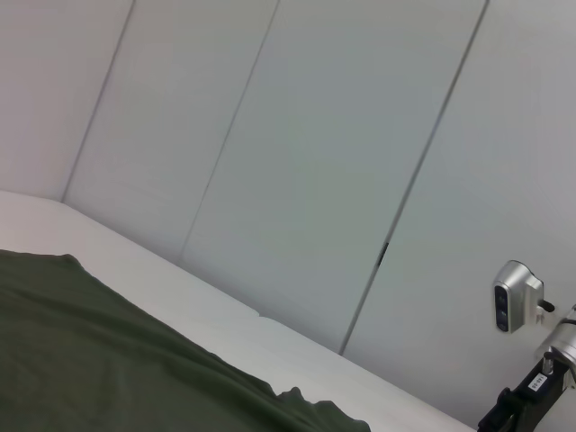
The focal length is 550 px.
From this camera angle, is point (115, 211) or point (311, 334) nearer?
point (311, 334)

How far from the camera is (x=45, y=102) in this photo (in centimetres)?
109.2

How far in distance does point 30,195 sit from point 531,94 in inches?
37.73

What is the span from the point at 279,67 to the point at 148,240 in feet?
1.417

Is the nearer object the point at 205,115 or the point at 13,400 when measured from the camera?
the point at 13,400

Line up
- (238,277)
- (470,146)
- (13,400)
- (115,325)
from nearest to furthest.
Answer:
1. (13,400)
2. (115,325)
3. (470,146)
4. (238,277)

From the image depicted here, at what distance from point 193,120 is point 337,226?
1.229 ft

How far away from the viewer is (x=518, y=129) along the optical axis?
0.843 meters

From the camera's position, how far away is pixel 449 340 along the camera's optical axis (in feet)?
2.790

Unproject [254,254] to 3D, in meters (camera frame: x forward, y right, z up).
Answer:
(1.012, -0.051, -0.064)

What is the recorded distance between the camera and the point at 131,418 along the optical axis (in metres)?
0.441

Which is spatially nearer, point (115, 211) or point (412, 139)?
point (412, 139)

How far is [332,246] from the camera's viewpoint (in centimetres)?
94.9

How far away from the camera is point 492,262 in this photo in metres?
0.838

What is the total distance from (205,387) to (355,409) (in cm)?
22.0

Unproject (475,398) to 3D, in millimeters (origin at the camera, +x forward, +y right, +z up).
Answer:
(826, 289, -267)

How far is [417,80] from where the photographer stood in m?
0.917

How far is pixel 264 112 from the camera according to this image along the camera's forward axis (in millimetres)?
1035

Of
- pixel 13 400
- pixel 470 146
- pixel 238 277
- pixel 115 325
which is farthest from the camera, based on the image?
pixel 238 277

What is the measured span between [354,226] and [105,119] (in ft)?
1.979

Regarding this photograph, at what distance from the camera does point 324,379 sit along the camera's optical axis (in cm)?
74.0

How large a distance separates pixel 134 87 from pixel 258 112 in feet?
0.994

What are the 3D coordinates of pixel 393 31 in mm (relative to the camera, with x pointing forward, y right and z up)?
(944, 191, 323)
